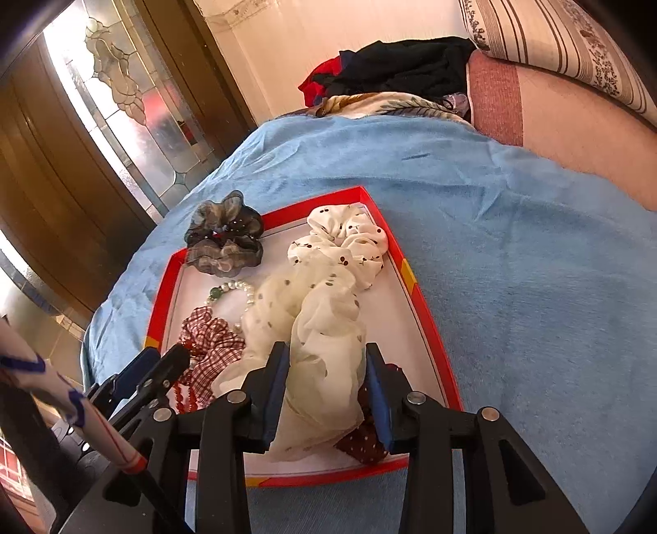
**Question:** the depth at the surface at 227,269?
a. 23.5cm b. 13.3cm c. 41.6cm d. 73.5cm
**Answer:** a. 23.5cm

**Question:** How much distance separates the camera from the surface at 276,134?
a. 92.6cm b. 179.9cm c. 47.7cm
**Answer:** c. 47.7cm

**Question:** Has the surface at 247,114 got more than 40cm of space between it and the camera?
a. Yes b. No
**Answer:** a. Yes

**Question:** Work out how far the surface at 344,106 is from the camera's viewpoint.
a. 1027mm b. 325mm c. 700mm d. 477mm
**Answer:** d. 477mm

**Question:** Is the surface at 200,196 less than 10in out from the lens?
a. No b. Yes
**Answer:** a. No

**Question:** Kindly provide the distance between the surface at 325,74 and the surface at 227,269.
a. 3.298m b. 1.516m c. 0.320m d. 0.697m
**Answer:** d. 0.697m

